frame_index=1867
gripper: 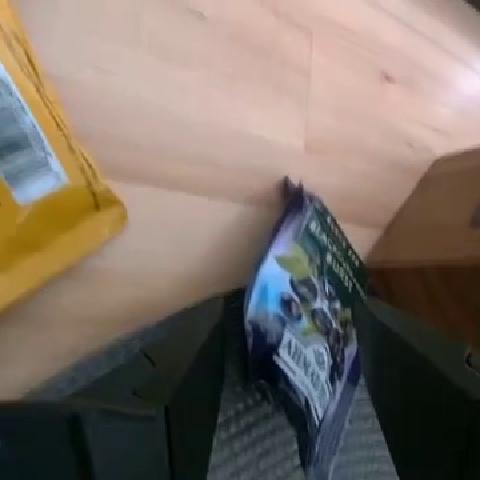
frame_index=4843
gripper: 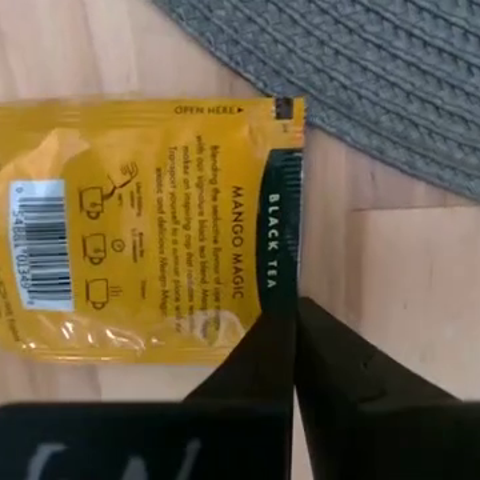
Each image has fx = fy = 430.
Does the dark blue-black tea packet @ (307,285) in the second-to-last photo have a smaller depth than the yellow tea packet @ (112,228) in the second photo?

no

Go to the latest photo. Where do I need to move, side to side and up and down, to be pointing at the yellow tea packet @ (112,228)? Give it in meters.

0.041 metres left and 0.026 metres up

